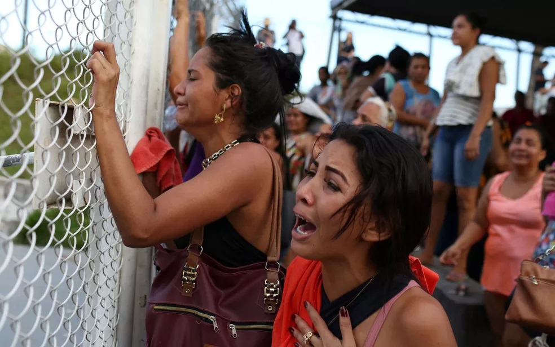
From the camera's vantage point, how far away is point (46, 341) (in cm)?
139

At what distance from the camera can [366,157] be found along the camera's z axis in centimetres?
141

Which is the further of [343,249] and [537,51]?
[537,51]

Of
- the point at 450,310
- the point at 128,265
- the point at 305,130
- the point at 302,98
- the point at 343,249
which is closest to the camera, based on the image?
the point at 343,249

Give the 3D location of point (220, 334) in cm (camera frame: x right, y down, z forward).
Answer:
(-18, 51, 161)

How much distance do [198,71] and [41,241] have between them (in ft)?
16.9

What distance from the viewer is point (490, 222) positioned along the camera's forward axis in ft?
11.0

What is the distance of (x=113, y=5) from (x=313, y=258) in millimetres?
1172

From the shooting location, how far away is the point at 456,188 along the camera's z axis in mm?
3814

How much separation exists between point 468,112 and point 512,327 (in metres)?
1.69

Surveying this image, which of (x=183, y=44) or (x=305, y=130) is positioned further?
(x=305, y=130)

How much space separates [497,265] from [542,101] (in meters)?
7.26

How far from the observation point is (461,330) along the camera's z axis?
3580 millimetres

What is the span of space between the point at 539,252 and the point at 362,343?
1528mm

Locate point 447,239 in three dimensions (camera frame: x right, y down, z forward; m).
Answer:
(1.48, 0.58, 4.40)

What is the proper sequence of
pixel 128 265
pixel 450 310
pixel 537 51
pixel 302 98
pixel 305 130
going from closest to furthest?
1. pixel 128 265
2. pixel 302 98
3. pixel 450 310
4. pixel 305 130
5. pixel 537 51

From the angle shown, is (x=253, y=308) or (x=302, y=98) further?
(x=302, y=98)

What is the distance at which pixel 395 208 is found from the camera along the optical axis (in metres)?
1.41

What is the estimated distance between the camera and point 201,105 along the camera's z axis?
1.80m

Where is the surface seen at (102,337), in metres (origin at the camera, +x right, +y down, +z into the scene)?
(-0.64, 0.60, 1.84)

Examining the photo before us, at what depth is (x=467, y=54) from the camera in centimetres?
385

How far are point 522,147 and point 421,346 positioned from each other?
2.53 metres

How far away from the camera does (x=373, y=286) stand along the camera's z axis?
1.46m
